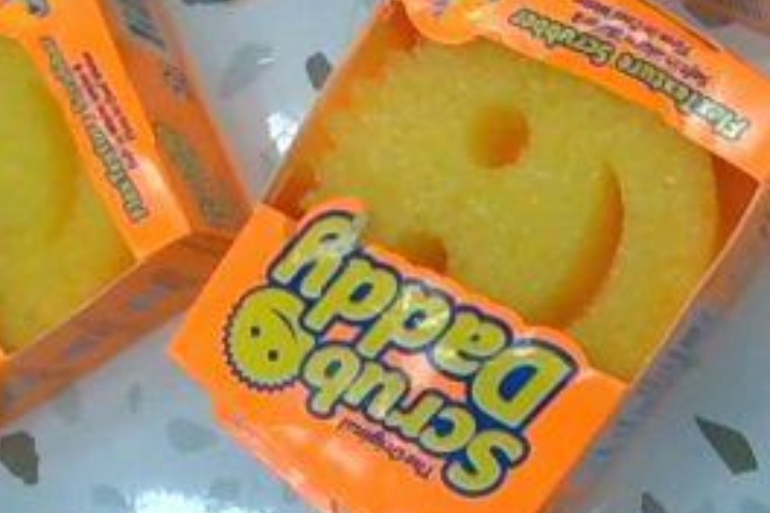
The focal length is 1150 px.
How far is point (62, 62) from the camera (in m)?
0.306
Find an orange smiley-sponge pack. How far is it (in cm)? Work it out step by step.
Location: (535, 182)
Endpoints: (319, 508), (658, 9)
Size in pixels = sqrt((658 - 319)^2 + (508 - 9)^2) = 603 px
Real size ≈ 13.6 cm
Distance = focal length * real size / size in pixels = 1150 * 13.6 / 603 = 25.9 cm
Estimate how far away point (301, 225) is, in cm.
28.0
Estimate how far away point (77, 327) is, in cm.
31.7
